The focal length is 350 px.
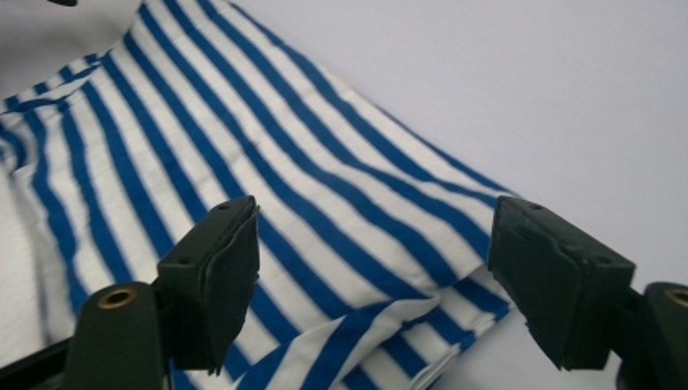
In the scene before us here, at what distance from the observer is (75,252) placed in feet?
0.547

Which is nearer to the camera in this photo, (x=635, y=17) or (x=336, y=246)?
(x=336, y=246)

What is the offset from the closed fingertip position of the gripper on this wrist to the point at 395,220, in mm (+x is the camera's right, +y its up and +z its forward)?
(14, -5, 47)

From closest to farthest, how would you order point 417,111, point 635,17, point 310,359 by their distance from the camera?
point 310,359 → point 417,111 → point 635,17

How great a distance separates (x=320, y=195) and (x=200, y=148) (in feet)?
0.256

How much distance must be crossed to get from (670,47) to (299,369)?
11.13 inches

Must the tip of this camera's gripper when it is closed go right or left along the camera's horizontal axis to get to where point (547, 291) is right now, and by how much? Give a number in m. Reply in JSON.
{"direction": "right", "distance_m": 0.034}

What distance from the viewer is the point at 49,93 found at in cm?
23.3

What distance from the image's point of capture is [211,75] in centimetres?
23.0

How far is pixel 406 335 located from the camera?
0.133 metres

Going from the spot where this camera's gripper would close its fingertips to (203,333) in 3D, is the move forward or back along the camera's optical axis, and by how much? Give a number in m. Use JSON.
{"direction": "back", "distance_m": 0.047}

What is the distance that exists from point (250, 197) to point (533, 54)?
0.213m

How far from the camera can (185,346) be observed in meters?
0.066

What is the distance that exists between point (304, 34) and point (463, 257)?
0.196 meters

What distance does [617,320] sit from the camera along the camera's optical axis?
0.064 meters

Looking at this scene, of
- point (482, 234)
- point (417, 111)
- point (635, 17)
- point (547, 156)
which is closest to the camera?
point (482, 234)

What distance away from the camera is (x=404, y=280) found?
143 mm

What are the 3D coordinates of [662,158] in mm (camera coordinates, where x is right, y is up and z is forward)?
(155, 18, 170)

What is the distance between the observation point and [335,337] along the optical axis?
0.419 feet

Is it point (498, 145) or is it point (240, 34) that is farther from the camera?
point (240, 34)

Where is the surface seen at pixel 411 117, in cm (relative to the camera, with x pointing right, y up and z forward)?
(3.8, 4.3, 19.9)

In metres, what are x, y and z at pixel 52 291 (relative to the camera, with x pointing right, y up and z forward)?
(-0.132, -0.044, 0.158)

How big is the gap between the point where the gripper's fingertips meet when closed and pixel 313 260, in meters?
0.052

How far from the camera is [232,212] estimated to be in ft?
0.291

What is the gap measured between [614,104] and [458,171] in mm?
102

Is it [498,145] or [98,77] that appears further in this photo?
[98,77]

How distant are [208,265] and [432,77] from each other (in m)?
0.191
